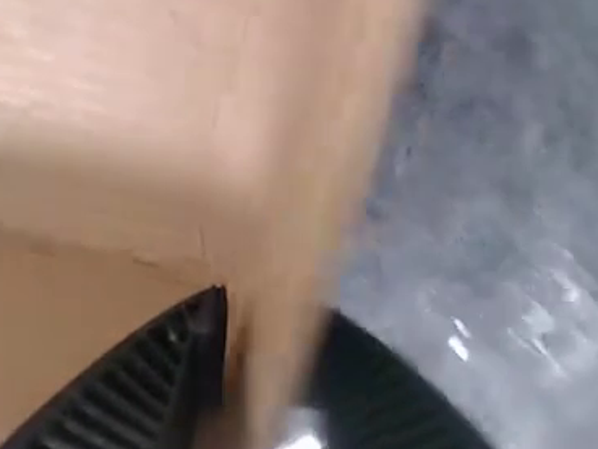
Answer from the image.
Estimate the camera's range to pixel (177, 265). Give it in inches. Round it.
I'd estimate 6in.
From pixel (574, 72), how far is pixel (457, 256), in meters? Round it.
About 0.04m apart.
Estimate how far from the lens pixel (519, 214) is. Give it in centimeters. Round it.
14cm.
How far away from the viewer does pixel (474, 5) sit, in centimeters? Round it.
It's roughly 12cm from the lens.
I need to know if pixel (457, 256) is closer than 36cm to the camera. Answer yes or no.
yes
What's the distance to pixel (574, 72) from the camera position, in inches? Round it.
Roughly 5in from the viewpoint.
